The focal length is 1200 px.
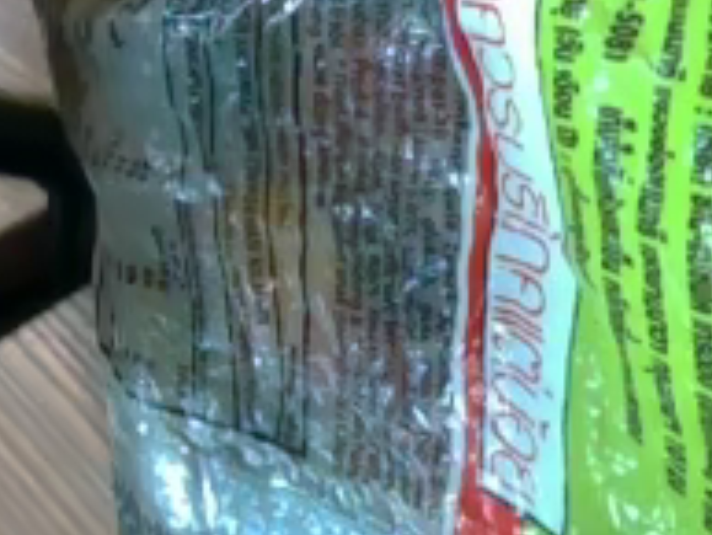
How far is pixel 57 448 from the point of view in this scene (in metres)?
0.254

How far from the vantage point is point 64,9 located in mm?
153

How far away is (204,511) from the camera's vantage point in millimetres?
144

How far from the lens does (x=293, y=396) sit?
12.4cm

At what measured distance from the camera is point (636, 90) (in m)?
0.071

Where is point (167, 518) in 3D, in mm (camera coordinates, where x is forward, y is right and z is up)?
(152, -22, -31)

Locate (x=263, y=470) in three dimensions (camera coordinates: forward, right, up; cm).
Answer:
(13.2, -0.9, -2.2)

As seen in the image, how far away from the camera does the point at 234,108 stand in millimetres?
123

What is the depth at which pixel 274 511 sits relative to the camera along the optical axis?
13.2 centimetres

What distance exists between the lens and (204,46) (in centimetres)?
12.5

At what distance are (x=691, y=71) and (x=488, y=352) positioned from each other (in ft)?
0.112

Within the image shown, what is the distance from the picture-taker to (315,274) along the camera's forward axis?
0.117m

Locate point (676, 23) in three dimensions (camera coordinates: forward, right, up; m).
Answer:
(0.068, 0.018, 0.014)
